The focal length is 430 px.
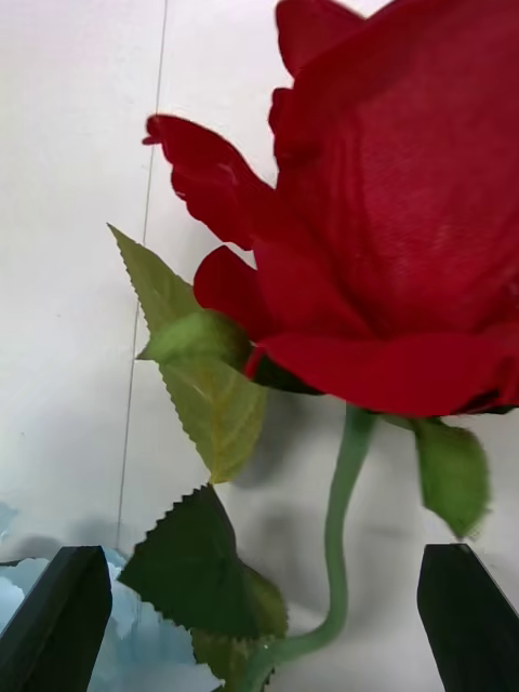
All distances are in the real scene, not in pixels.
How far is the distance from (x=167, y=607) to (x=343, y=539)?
0.214 feet

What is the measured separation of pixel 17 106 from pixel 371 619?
20.7 centimetres

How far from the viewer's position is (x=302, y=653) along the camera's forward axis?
124 mm

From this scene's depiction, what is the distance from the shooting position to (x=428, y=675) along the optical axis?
4.54 inches

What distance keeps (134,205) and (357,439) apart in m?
0.102

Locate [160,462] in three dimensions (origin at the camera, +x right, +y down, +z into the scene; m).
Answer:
(-0.031, 0.038, 0.139)

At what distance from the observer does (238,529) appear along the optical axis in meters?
0.131

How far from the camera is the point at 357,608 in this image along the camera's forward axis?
12.1 centimetres

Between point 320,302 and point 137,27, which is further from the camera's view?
point 137,27

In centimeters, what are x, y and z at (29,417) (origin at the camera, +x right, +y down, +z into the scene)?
(-8.3, 2.6, 15.6)

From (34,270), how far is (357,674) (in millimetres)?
168

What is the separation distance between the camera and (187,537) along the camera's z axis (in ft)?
0.268

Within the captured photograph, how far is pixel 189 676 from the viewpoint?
5.40 inches

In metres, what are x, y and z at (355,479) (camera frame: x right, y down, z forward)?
(0.029, 0.037, 0.120)

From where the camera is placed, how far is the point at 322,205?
55 mm

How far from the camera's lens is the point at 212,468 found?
0.126 meters

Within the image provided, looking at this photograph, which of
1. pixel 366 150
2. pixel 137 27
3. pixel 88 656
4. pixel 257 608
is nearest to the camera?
pixel 366 150

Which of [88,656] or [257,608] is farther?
[257,608]

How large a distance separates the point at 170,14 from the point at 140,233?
0.070 meters

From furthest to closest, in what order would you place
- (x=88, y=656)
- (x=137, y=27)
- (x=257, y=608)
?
(x=137, y=27)
(x=257, y=608)
(x=88, y=656)

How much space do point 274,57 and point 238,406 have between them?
0.334 feet

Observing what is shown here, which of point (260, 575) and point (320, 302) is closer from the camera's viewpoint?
point (320, 302)

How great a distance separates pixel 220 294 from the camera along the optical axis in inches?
3.55
